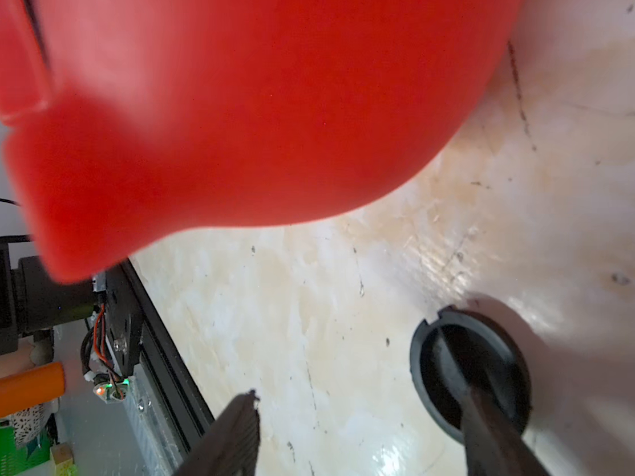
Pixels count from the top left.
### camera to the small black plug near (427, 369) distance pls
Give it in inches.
From the viewpoint of this photo, the small black plug near (427, 369) is 4.7 inches away.

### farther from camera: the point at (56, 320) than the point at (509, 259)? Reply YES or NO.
YES

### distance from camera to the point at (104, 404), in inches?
Seen from the camera, the point at (104, 404) lies at a depth of 19.4 inches.

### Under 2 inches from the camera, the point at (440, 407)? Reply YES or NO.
NO

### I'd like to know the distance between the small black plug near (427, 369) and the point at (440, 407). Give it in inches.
The distance of the small black plug near (427, 369) from the point at (440, 407) is about 0.4 inches.

